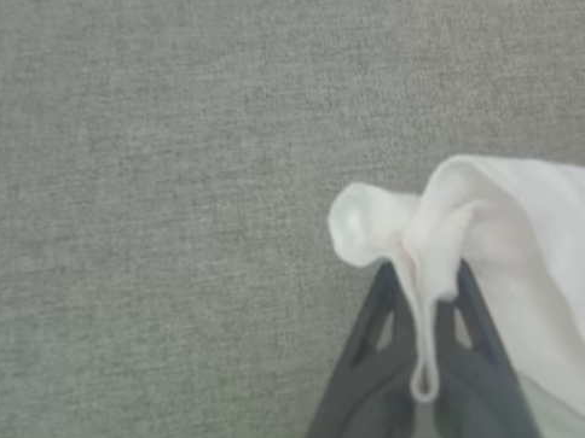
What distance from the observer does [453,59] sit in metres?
0.174

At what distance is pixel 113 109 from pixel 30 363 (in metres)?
0.071

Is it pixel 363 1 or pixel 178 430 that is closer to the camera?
pixel 178 430

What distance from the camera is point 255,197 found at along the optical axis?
0.163 m

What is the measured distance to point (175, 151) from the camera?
0.565 feet

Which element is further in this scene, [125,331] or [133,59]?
[133,59]

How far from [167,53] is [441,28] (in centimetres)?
8.2

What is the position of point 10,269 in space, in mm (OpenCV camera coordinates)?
(-68, 13, 164)

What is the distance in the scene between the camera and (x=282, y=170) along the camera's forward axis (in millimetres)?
165

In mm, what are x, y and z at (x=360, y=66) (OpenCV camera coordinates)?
(20, -46, 177)

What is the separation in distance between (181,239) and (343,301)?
44 millimetres

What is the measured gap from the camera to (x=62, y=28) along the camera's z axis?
19.8 centimetres

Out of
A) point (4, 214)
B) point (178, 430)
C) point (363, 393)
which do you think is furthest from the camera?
point (4, 214)

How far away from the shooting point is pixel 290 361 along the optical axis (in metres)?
0.144

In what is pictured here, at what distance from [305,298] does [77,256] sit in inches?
2.27

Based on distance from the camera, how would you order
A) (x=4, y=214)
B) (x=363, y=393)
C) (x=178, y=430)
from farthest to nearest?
(x=4, y=214)
(x=178, y=430)
(x=363, y=393)

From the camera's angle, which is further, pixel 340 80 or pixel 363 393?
pixel 340 80

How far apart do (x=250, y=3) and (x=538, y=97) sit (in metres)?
0.094

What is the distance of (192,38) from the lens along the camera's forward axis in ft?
0.621

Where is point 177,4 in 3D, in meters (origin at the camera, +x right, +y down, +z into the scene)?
(-0.034, -0.067, 0.196)

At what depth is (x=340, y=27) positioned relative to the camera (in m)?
0.184

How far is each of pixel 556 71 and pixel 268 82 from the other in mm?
86

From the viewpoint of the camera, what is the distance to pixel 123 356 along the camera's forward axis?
151 mm
